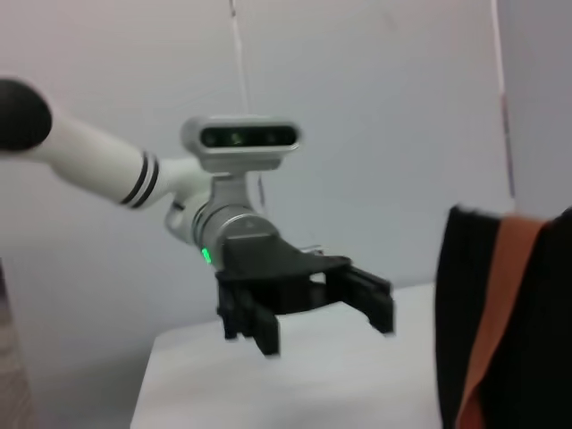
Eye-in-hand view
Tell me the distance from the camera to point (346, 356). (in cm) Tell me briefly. The distance from the camera to point (346, 356) is 62.7 cm.
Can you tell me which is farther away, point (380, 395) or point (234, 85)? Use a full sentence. Ranking point (380, 395) and point (234, 85) by depth, the farther comes out as point (234, 85).
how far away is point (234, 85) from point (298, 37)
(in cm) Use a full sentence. Measured in 3D, the distance from point (298, 37) to point (234, 85) is 11.8 cm.
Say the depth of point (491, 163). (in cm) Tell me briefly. The depth at point (491, 163) is 86.4 cm.
